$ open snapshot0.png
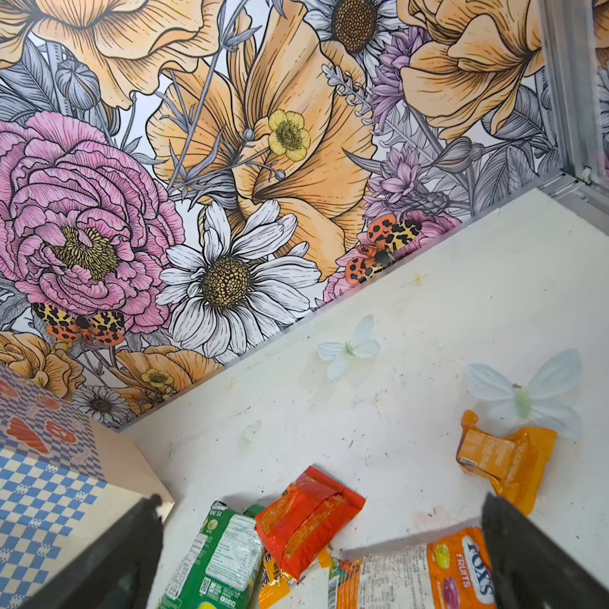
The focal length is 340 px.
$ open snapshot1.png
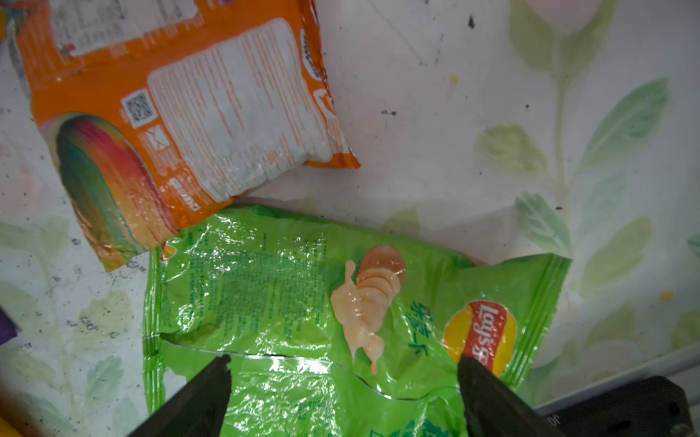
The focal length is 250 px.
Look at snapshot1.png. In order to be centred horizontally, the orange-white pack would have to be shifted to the right.
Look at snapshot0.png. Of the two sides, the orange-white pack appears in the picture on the right.
